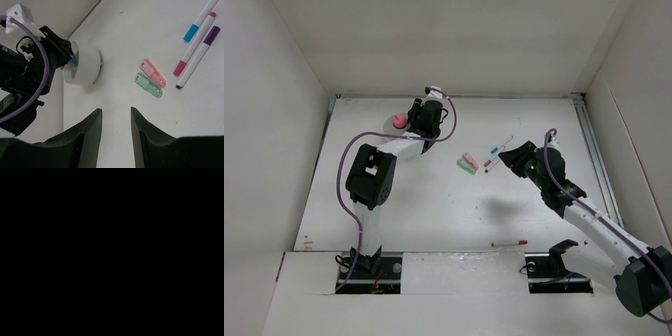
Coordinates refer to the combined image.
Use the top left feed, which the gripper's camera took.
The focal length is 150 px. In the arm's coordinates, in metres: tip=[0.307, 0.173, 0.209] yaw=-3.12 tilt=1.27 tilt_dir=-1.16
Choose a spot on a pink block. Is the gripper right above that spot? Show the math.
Pink block: pixel (151, 73)
Spot straight below the gripper: (200, 115)
Error right in the image ≈ -0.088 m
Error up in the image ≈ 0.097 m
Image right, in the arm's axes = (cos(yaw), sin(yaw)) = (cos(-3.12), sin(-3.12)) = (-1.000, -0.022)
Image up, in the arm's axes = (-sin(yaw), cos(yaw)) = (0.022, -1.000)
Move = error right × image right + error up × image up = -0.088 × (-1.000, -0.022) + 0.097 × (0.022, -1.000) = (0.090, -0.095) m
Target = tip + move = (0.307, 0.173) + (0.090, -0.095) = (0.397, 0.078) m
Length of the move = √(0.090² + (-0.095)²) = 0.131 m
Lined up (within 0.02 m)? 0.131 ≥ 0.02, so no
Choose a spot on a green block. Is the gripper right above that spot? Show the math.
Green block: pixel (148, 85)
Spot straight below the gripper: (200, 115)
Error right in the image ≈ -0.103 m
Error up in the image ≈ 0.074 m
Image right, in the arm's axes = (cos(yaw), sin(yaw)) = (cos(-3.12), sin(-3.12)) = (-1.000, -0.022)
Image up, in the arm's axes = (-sin(yaw), cos(yaw)) = (0.022, -1.000)
Move = error right × image right + error up × image up = -0.103 × (-1.000, -0.022) + 0.074 × (0.022, -1.000) = (0.105, -0.072) m
Target = tip + move = (0.307, 0.173) + (0.105, -0.072) = (0.412, 0.101) m
Length of the move = √(0.105² + (-0.072)²) = 0.127 m
Lined up (within 0.02 m)? 0.127 ≥ 0.02, so no
